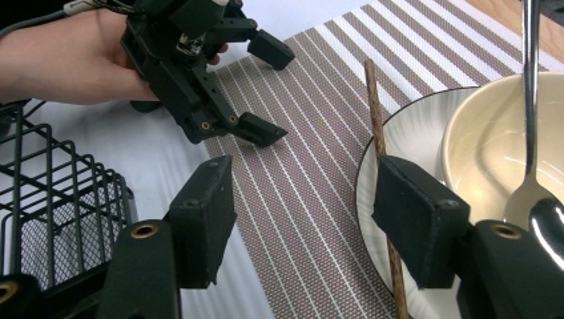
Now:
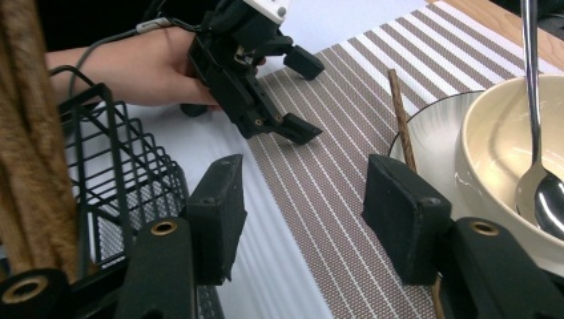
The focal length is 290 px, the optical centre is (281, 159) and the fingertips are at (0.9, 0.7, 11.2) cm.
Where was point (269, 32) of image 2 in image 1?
[214, 15]
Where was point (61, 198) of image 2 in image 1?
out of view
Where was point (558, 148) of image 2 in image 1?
[556, 159]
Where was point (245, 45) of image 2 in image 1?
[186, 32]
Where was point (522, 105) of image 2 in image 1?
[517, 107]
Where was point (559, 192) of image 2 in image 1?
[556, 217]
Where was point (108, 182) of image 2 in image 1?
[35, 194]
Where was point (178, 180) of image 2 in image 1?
[119, 189]
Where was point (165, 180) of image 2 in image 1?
[109, 188]
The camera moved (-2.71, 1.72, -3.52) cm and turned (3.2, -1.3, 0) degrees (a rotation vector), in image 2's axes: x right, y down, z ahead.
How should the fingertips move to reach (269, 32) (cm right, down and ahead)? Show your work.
Same point in image 1: (214, 15)
Lens distortion: small
Without the rotation = (214, 15) rotated by (-3.2, 1.3, 0) degrees = (223, 35)
Shift in x = 223 - 269 = -46 px
Pixels from centre = 223 - 281 = -58 px
Depth = (focal length · move right - pixels from centre · move ahead) / shift = (290 · (-2.71) - (-58) · (-3.52)) / (-46) = (-785.9 - 204.16) / (-46) = -990.06 / (-46) = 21.5 cm
Right of the camera = (x - centre x) · depth / focal length = (269 - 281) · 21.5 / 290 = -0.9 cm
Down from the camera = (y - centre y) · depth / focal length = (32 - 159) · 21.5 / 290 = -9.4 cm
From the fingertips = (right, down, depth) - fingertips = (-0.9, -9.4, 21.5) - (0.9, 0.7, 11.2) = (-1.8, -10.1, 10.3) cm
Between the fingers? no
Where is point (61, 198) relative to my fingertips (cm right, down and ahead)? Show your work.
Same point in image 1: out of view, so can't triangulate
Depth by eye ≈ 8.7 cm
Right of the camera = (x - centre x) · depth / focal length = (61 - 281) · 8.7 / 290 = -6.6 cm
Down from the camera = (y - centre y) · depth / focal length = (198 - 159) · 8.7 / 290 = 1.2 cm
From the fingertips = (right, down, depth) - fingertips = (-6.6, 1.2, 8.7) - (0.9, 0.7, 11.2) = (-7.5, 0.5, -2.5) cm
Between the fingers? no
